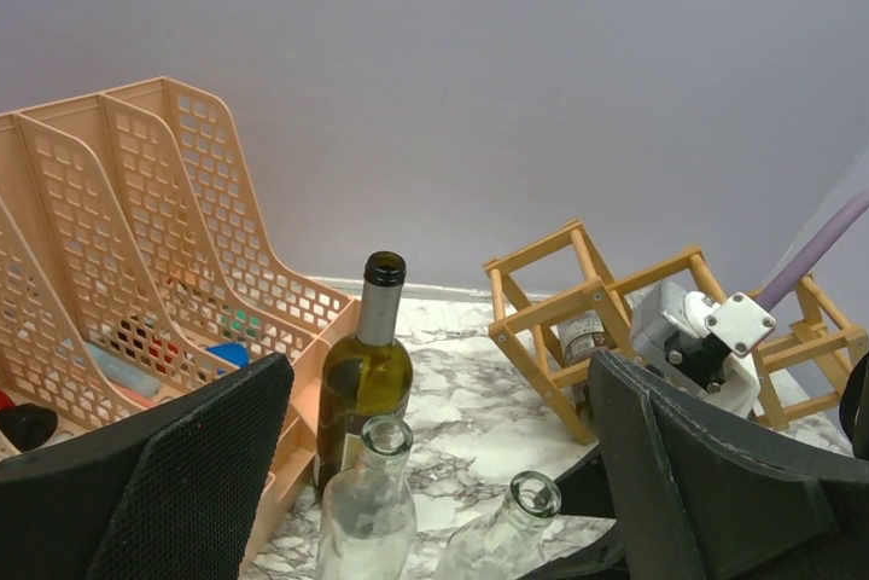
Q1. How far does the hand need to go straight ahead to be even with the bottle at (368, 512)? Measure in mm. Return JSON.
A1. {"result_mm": 19}

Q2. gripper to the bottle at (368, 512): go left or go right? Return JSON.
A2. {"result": "left"}

